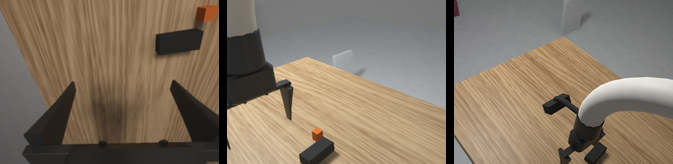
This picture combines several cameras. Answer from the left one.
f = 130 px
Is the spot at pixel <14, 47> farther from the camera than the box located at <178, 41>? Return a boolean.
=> True
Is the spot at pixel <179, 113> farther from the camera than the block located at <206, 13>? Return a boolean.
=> True
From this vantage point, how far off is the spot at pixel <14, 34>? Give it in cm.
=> 25 cm.
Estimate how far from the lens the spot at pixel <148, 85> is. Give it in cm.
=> 31 cm.
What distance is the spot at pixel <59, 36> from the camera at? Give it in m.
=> 0.25 m.
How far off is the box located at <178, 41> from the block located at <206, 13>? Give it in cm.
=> 5 cm.
